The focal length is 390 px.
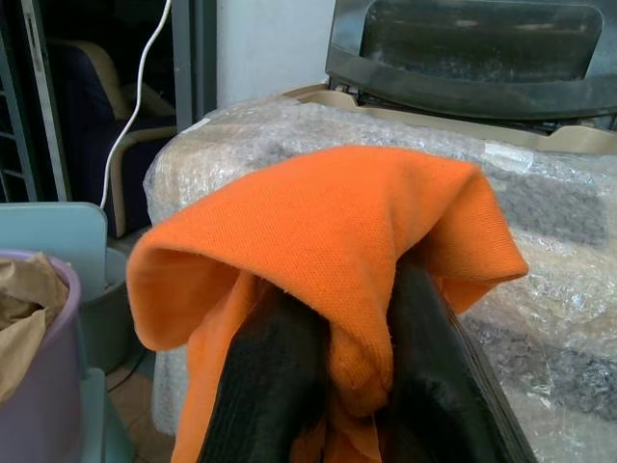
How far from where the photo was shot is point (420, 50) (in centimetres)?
56.3

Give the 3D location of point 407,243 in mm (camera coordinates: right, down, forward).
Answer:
(18, 3, 73)

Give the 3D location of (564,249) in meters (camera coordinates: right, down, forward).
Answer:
(0.155, 0.014, 0.235)

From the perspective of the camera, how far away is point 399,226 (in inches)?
2.77

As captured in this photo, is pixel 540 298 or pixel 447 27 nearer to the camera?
pixel 540 298

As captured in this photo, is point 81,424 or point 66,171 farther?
point 66,171

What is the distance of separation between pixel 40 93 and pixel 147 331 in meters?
1.475

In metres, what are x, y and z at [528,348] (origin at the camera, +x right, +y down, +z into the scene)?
(0.139, 0.076, 0.244)

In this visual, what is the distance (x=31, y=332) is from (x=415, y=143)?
0.442 metres

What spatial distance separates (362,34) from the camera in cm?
59.2

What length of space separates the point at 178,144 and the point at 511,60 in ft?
1.471

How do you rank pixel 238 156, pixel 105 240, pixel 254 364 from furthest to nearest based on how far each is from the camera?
pixel 105 240 > pixel 238 156 > pixel 254 364

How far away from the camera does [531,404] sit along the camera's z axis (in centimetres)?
25.0

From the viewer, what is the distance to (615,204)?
0.248 m

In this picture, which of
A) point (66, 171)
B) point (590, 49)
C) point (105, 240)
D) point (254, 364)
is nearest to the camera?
point (254, 364)

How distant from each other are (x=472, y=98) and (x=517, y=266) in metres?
0.537

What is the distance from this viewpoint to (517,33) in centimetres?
50.3

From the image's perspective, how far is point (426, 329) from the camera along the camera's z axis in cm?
5.7

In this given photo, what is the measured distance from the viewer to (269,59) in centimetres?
85.7

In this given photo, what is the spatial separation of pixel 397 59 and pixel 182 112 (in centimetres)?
55.0

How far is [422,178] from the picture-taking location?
8.0cm

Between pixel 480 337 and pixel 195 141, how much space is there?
285 millimetres

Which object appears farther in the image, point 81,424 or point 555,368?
point 81,424
